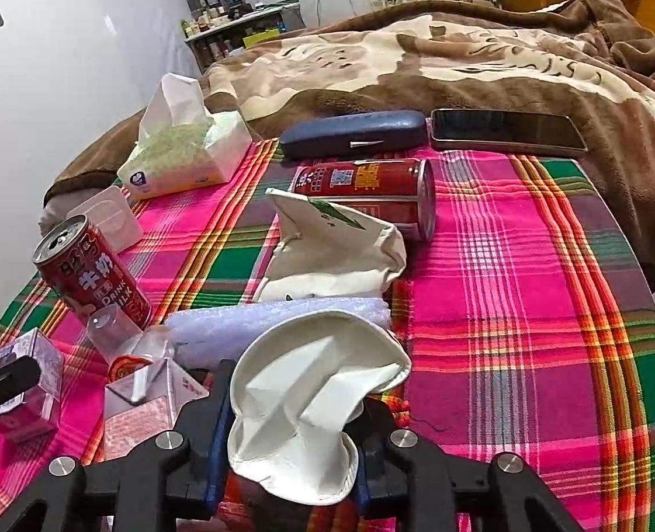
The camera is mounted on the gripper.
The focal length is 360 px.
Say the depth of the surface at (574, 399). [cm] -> 13.0
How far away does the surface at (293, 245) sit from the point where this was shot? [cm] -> 21.6
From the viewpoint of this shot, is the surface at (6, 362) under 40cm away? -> Yes.
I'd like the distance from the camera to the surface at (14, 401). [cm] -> 14.8
